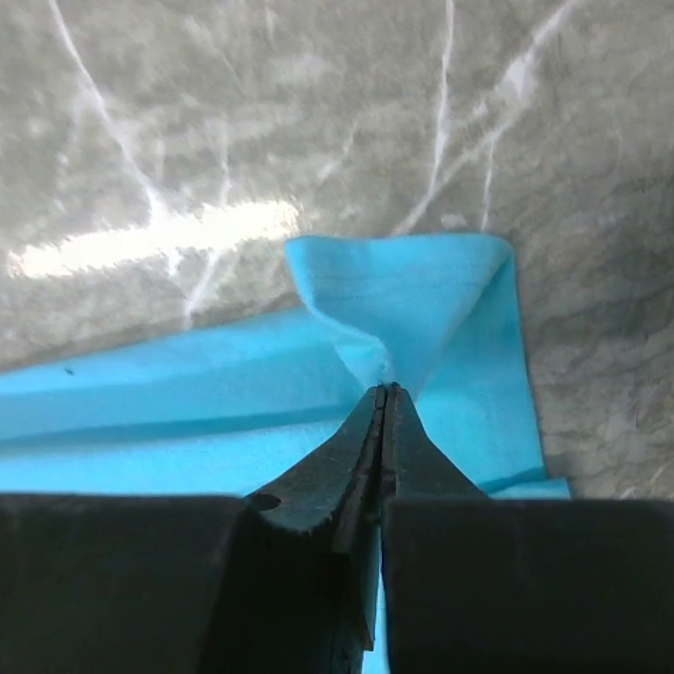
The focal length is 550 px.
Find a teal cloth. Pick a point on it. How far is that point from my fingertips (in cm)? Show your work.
Where the fingertips would meet: pixel (387, 402), depth ≈ 14.9 cm
Teal cloth: pixel (209, 410), depth ≈ 21.8 cm
Forward = object depth - fingertip depth = 21.8 - 14.9 = 6.9 cm
Right of the fingertips ≈ -7.3 cm
Down from the fingertips ≈ 1.2 cm
Straight-line distance = sqrt(forward^2 + right^2 + down^2) = sqrt(6.9^2 + (-7.3)^2 + 1.2^2) = 10.1 cm
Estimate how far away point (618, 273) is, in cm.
21.3
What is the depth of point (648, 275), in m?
0.21
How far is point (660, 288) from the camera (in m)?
0.21
